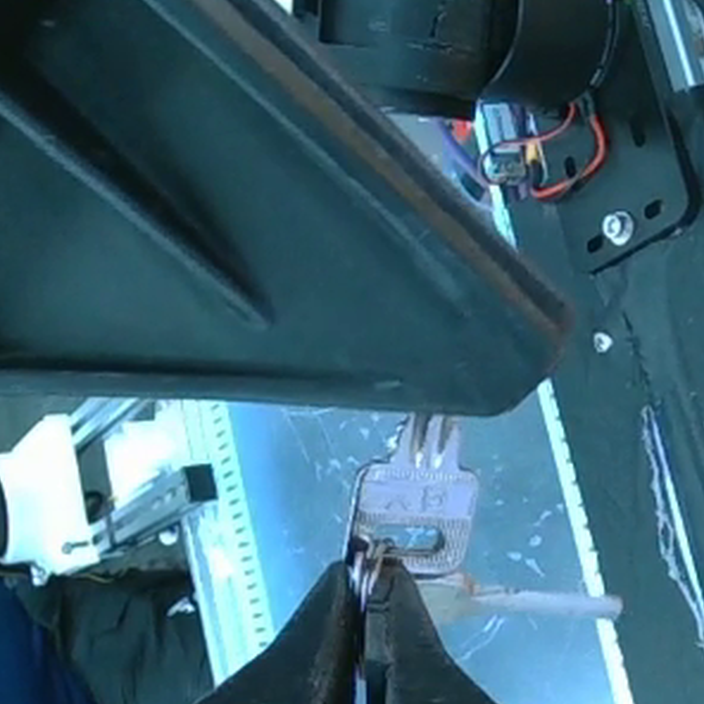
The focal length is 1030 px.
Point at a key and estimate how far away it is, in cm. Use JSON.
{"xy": [412, 493], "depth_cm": 14.2}
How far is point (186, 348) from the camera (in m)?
0.13
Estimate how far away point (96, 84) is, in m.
0.12
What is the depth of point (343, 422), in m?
0.65
